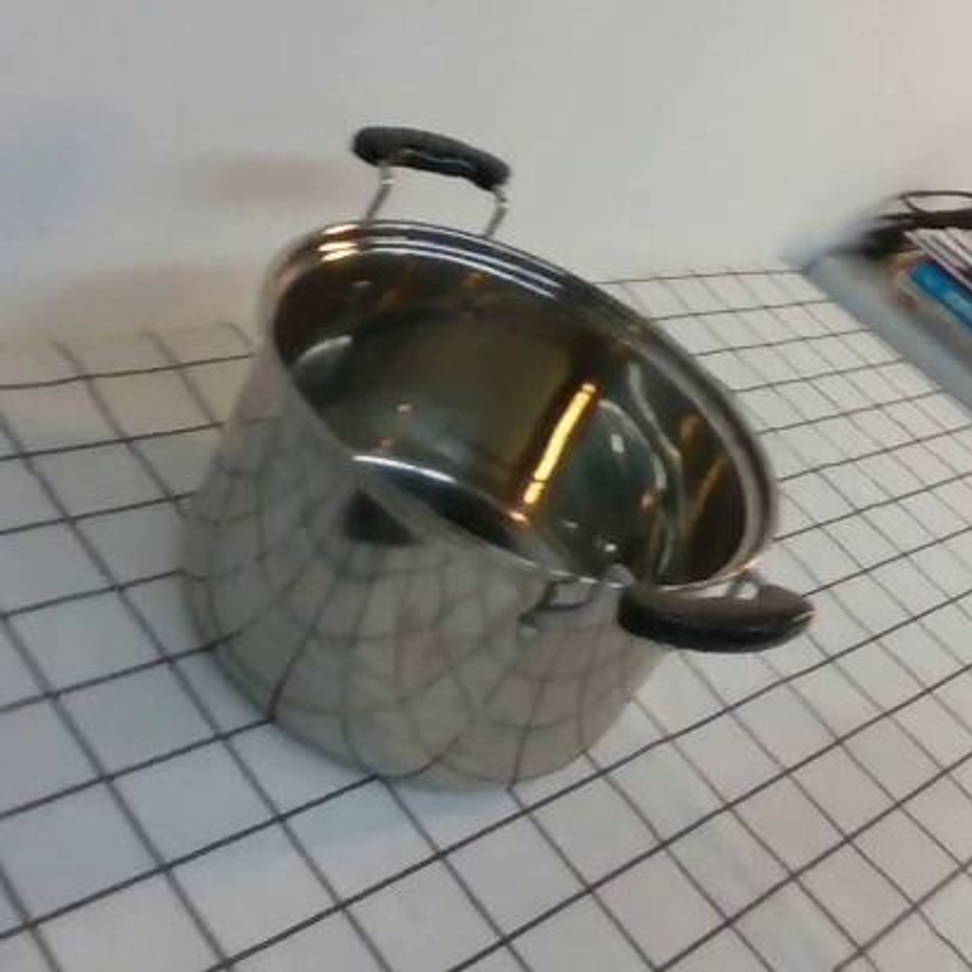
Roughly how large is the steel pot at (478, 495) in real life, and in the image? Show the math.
Real size ≈ 23.4 cm
Edges: (256, 697), (644, 321)
Size in pixels = sqrt((644 - 256)^2 + (697 - 321)^2) = 540 px
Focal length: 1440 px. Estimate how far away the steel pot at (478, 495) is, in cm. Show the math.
Depth = focal length * real size / size in pixels = 1440 * 23.4 / 540 = 62.4 cm
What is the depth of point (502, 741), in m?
0.538
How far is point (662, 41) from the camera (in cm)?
87.0
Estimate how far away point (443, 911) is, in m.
0.519
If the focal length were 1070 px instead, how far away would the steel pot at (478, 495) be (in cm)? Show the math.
Depth = focal length * real size / size in pixels = 1070 * 23.4 / 540 = 46.4 cm
